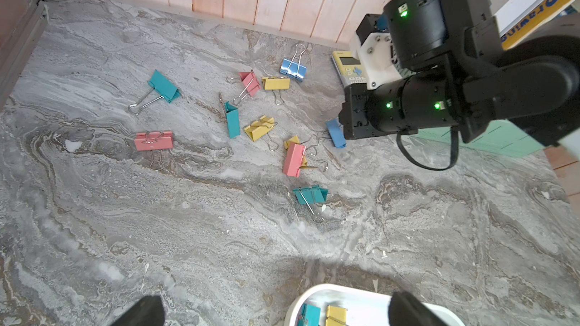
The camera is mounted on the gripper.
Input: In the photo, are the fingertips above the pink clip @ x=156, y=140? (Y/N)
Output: N
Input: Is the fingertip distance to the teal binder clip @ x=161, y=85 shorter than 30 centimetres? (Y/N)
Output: N
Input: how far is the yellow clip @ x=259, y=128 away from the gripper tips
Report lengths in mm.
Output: approx. 331 millimetres
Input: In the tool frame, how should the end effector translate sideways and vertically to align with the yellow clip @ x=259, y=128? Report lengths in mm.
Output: 28 millimetres to the left and 43 millimetres down
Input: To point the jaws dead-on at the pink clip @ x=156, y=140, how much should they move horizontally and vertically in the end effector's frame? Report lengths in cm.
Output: 17.7 centimetres to the left and 4.2 centimetres down
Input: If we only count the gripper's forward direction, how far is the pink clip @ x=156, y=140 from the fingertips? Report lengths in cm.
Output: approx. 27.3 centimetres
